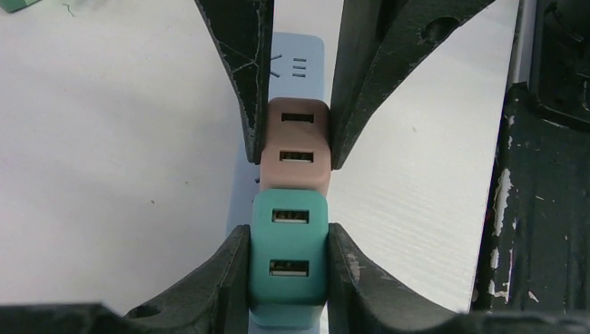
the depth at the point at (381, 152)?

238 millimeters

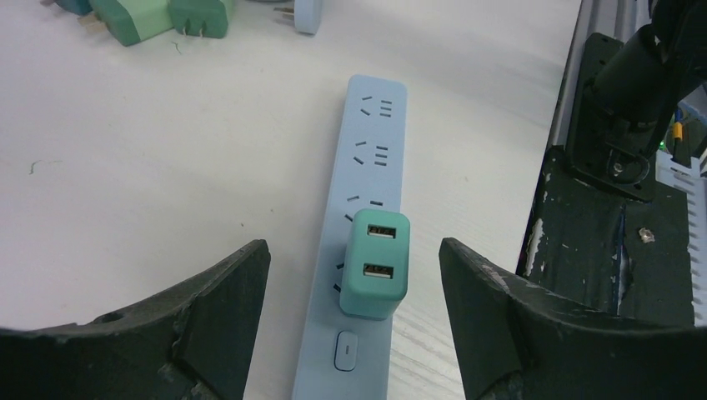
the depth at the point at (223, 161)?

247 millimeters

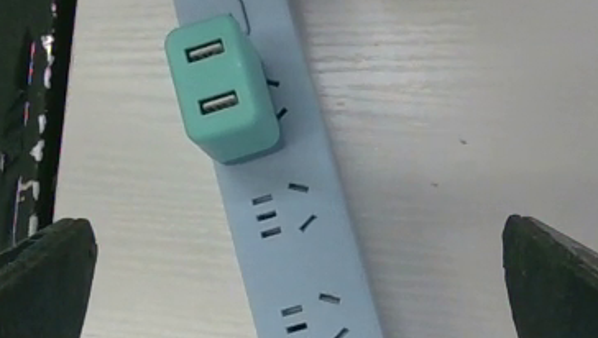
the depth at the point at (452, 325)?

275 millimeters

